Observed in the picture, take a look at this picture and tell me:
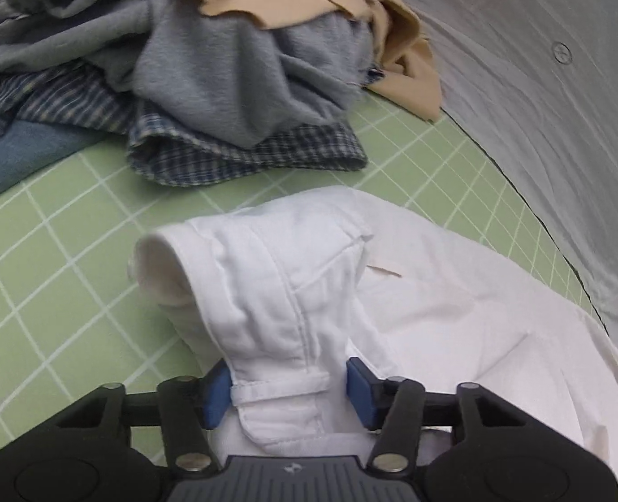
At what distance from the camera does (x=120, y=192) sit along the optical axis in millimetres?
192

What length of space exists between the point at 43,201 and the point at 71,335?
96 millimetres

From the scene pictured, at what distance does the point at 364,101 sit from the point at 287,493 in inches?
14.15

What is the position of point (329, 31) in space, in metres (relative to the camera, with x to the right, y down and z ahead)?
(0.016, -0.154, 0.197)

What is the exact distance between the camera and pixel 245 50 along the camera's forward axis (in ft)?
0.525

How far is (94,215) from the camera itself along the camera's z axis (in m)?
0.179

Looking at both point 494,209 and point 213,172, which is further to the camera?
point 494,209

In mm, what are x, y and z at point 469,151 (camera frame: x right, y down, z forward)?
(202, -129, 375)

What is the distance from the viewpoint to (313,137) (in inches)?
9.58

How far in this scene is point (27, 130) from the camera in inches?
6.47

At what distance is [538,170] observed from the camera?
14.93 inches

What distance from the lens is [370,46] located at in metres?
0.290

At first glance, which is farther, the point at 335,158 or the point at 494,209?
the point at 494,209

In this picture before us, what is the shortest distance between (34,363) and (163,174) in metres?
0.138

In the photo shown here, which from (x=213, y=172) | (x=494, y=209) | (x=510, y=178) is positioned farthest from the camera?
(x=510, y=178)

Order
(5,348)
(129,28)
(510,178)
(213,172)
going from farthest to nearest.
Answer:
(510,178), (213,172), (129,28), (5,348)

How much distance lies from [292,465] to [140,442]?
125mm

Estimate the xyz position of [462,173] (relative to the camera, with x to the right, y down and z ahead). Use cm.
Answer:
(17.1, -9.0, 34.2)

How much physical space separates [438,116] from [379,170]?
0.518ft

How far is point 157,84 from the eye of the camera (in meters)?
0.153

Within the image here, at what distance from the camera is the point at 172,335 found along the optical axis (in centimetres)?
16.6

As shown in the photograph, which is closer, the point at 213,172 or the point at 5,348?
the point at 5,348

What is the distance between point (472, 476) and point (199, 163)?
214 millimetres
